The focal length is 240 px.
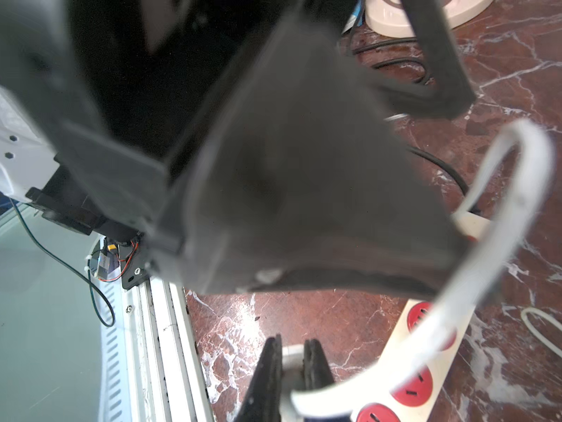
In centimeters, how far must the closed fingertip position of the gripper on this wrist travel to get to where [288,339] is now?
18.8

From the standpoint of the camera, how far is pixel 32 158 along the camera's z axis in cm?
28.0

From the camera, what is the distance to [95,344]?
35.0cm

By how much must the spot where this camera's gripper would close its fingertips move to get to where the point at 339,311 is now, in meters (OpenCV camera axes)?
(0.060, 0.052, 0.163)

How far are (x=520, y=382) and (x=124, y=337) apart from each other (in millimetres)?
442

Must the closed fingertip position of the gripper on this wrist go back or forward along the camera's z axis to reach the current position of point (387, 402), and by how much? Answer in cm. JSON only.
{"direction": "forward", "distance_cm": 9.3}

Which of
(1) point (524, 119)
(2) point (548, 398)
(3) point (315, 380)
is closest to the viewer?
(3) point (315, 380)

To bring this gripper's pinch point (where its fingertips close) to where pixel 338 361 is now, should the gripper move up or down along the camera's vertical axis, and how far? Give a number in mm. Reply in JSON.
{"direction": "down", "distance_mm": 91}

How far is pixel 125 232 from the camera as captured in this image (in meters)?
0.391

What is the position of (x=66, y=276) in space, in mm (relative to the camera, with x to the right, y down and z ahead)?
(-384, 110, 441)

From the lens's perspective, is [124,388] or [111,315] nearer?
[124,388]

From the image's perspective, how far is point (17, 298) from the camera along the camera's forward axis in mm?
461

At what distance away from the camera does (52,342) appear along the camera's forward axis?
38.1 centimetres

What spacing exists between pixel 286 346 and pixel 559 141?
0.371 m

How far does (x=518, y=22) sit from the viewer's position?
13.53 inches

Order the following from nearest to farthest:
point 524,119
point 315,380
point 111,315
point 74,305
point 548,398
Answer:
point 315,380 < point 548,398 < point 524,119 < point 111,315 < point 74,305

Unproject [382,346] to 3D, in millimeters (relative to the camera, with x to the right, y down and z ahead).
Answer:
(100, 125, 229)

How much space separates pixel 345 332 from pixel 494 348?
0.129 m

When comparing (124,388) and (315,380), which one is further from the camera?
(124,388)

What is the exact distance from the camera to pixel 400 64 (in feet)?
1.277

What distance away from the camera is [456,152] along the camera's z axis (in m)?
0.290

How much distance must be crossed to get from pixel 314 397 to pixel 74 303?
0.494 metres

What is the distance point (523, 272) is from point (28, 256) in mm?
809

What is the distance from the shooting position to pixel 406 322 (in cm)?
20.7

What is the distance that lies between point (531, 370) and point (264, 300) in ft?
0.827

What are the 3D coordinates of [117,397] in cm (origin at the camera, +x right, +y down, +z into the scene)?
(-20.3, 21.7, 30.3)

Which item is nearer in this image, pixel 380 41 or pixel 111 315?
pixel 111 315
